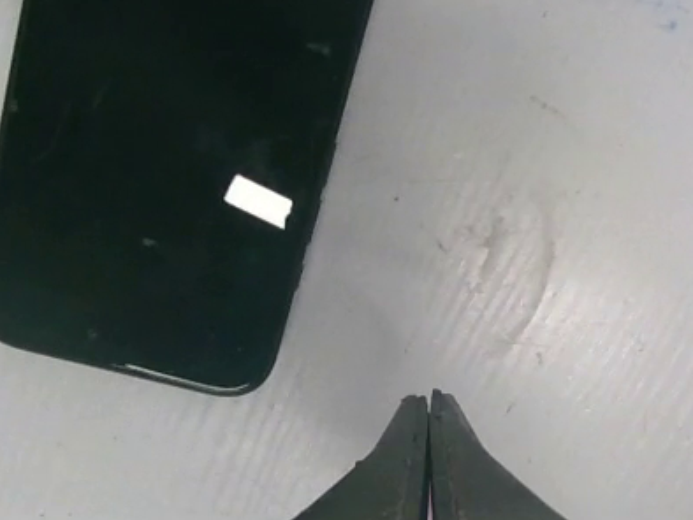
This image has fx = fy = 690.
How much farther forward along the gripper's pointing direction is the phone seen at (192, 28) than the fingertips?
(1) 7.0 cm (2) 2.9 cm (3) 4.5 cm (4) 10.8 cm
1
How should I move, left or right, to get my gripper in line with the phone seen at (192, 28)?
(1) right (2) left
2
